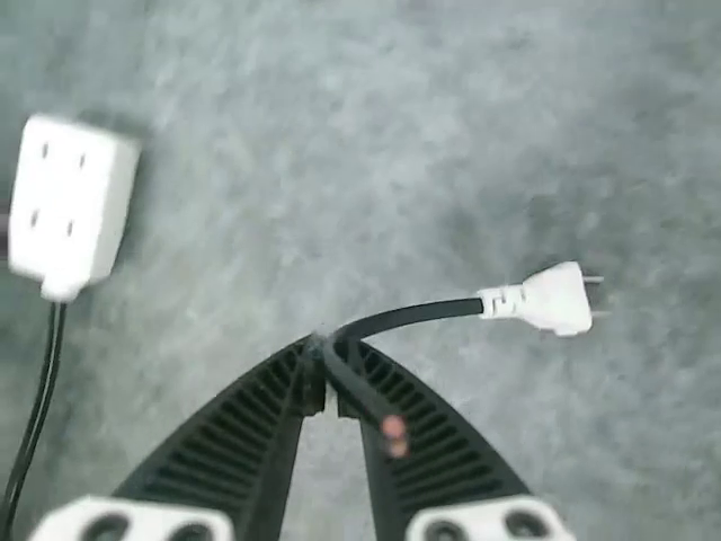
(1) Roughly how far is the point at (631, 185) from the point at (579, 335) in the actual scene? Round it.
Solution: 6 centimeters
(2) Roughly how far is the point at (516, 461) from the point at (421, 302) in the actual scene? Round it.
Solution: 7 centimeters
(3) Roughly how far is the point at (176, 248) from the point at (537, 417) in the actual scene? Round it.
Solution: 16 centimeters
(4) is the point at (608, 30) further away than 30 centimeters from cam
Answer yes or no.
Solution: no
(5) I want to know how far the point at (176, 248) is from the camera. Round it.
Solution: 20 centimeters
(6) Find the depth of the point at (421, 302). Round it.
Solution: 20 centimeters
